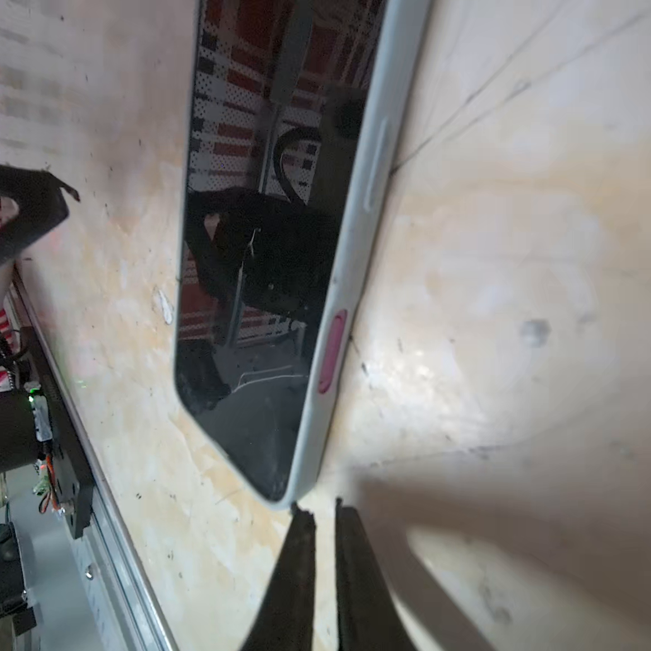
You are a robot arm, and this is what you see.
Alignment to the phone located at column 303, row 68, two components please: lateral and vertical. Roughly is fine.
Left: 0cm and up: 10cm.
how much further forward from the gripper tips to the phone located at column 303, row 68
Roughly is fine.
About 4cm.
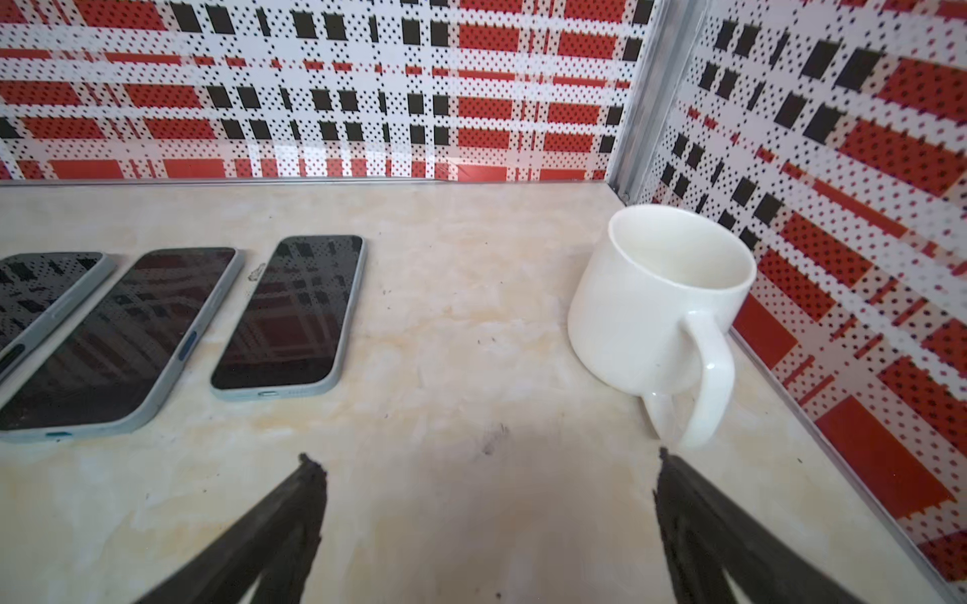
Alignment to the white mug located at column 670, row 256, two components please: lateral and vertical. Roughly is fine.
Right: 13cm and up: 0cm.
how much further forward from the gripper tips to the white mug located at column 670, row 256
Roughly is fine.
About 16cm.
